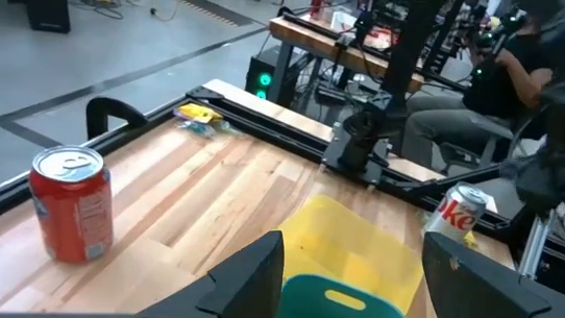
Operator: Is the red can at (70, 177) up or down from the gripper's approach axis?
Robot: Shift down.
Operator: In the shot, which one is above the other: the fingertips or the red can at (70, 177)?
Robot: In the shot, the red can at (70, 177) is above the fingertips.
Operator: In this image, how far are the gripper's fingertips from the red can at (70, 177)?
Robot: Around 12.8 in, I'd say.
